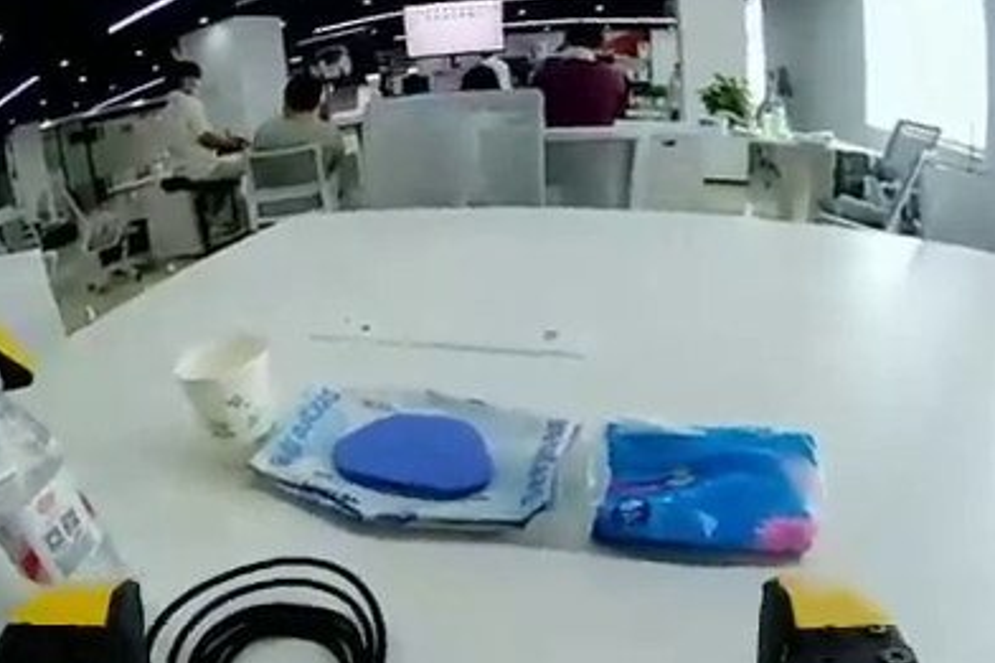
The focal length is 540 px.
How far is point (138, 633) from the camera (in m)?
0.09
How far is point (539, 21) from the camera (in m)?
5.18
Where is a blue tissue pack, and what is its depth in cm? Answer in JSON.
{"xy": [717, 491], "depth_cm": 26.9}
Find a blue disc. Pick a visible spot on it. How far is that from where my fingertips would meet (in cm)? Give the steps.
Where the fingertips would meet: pixel (481, 569), depth ≈ 12.8 cm
Blue disc: pixel (425, 455), depth ≈ 36.5 cm
Ahead = object depth - fingertip depth = 36.5 - 12.8 = 23.7 cm
Right of the fingertips ≈ -1.9 cm
Down from the fingertips ≈ 1.7 cm
Straight-line distance = sqrt(ahead^2 + right^2 + down^2) = sqrt(23.7^2 + (-1.9)^2 + 1.7^2) = 23.8 cm
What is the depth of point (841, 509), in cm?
27.2
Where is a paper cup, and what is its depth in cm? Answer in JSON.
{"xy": [222, 377], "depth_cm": 35.5}
